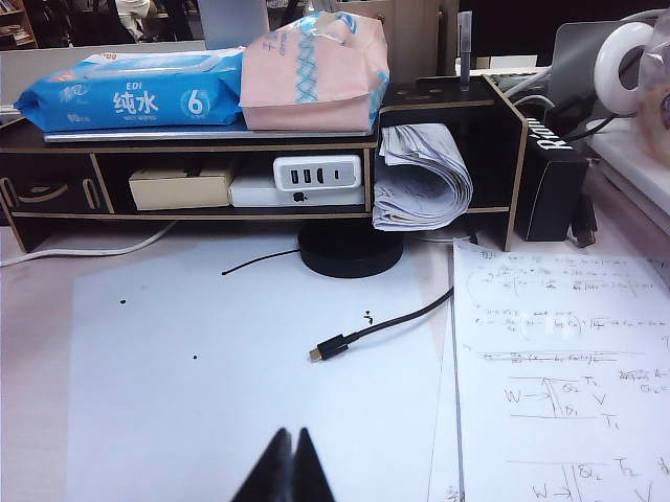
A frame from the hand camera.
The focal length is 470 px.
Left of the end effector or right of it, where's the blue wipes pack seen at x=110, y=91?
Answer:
Left
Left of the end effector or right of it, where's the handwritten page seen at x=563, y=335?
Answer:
Right
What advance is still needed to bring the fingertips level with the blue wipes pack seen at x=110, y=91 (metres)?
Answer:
0.349 m
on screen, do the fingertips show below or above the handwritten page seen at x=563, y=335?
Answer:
Below
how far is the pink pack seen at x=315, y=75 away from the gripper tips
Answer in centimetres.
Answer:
33.6 cm
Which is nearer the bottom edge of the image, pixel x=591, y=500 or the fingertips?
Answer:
Pixel x=591, y=500
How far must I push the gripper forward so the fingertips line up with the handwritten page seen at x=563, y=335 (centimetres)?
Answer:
19.6 cm
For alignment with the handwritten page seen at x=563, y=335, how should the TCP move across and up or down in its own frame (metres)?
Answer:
Right 0.161 m, down 0.145 m
